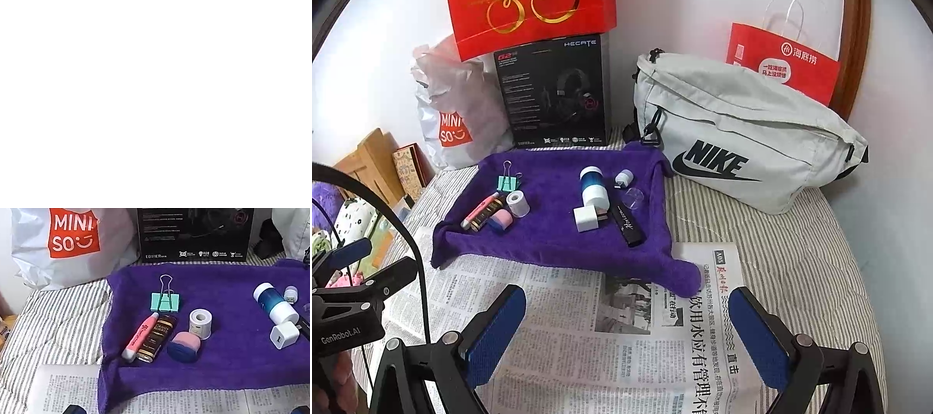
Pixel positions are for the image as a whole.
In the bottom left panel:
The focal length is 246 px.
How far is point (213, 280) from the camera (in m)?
0.398
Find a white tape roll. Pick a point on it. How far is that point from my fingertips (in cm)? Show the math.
Where the fingertips would meet: at (188, 402), depth ≈ 13.1 cm
White tape roll: at (201, 323), depth ≈ 30.7 cm
Ahead = object depth - fingertip depth = 30.7 - 13.1 = 17.6 cm
Right of the fingertips ≈ 1.6 cm
Down from the fingertips ≈ -5.3 cm
Straight-line distance = √(ahead² + right² + down²) = √(17.6² + 1.6² + (-5.3)²) = 18.5 cm
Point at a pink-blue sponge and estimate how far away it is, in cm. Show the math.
Location: (185, 344)
Edges: (168, 343), (199, 350)
Apparent size = √((199 - 168)² + (350 - 343)²) = 32 px
Real size ≈ 3.8 cm
Distance = focal length × real size / apparent size = 246 × 3.8 / 32 = 29.2 cm
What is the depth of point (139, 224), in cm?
39.7
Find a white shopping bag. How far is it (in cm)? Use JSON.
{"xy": [65, 221], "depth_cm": 30.5}
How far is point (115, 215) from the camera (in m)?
0.339
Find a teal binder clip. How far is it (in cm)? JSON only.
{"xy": [166, 300], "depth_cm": 35.9}
